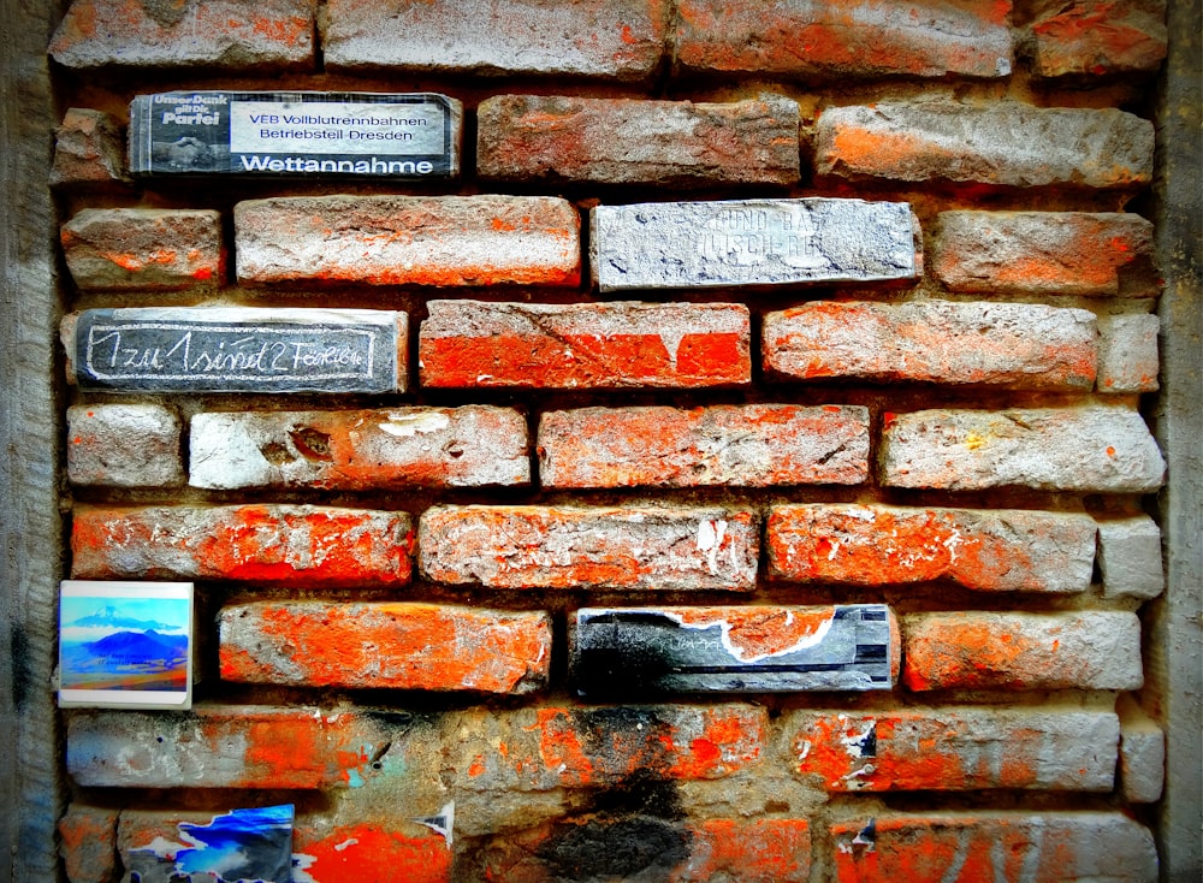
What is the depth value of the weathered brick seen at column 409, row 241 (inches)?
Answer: 28.1
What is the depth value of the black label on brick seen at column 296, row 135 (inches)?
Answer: 28.3
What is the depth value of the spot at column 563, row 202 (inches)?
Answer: 28.2
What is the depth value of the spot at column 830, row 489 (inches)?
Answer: 28.6
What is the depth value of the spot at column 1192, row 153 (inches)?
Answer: 28.8
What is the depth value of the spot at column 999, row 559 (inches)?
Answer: 28.1
